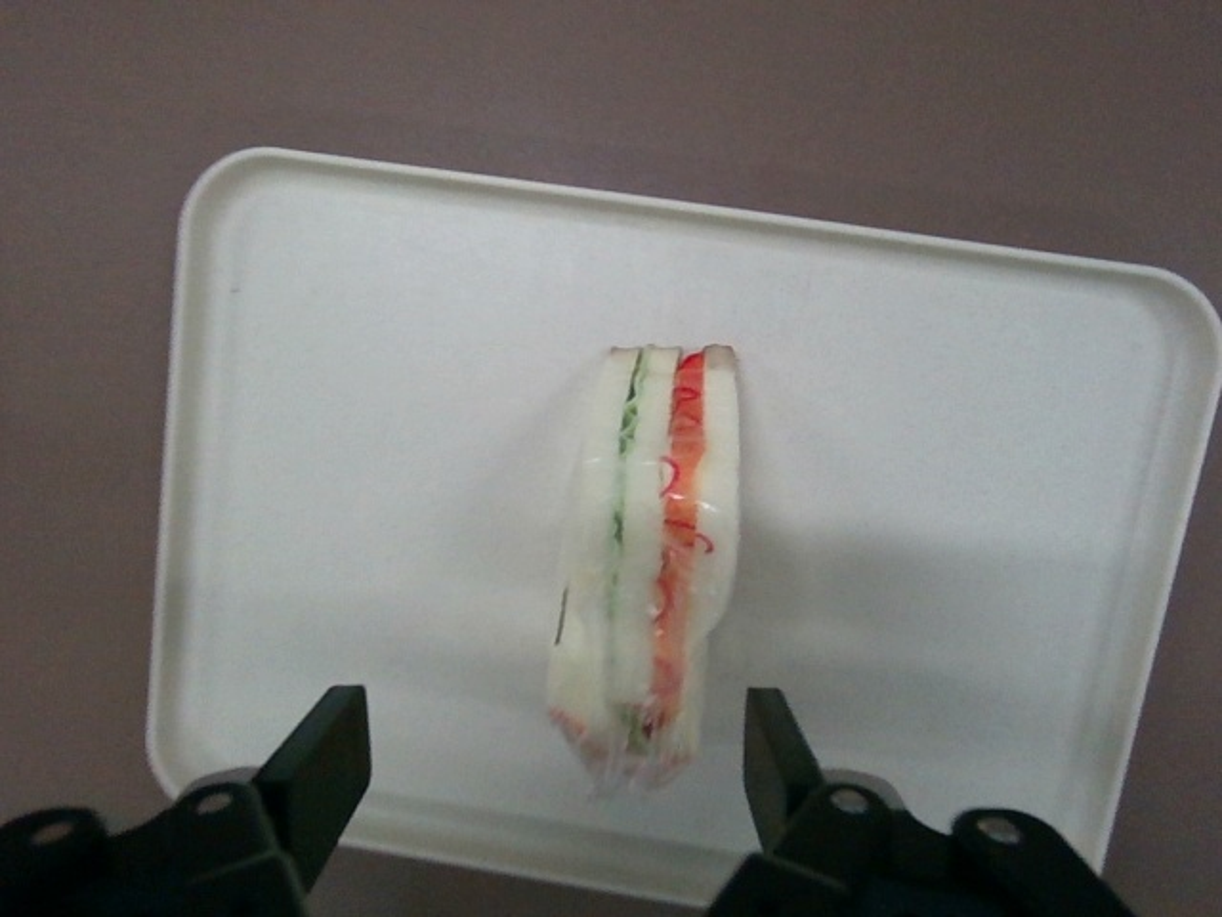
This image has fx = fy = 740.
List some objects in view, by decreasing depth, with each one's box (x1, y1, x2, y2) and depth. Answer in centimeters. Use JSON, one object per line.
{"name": "white plastic tray", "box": [149, 149, 1220, 904], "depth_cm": 27.4}
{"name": "wrapped sandwich", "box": [548, 346, 739, 789], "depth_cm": 20.2}

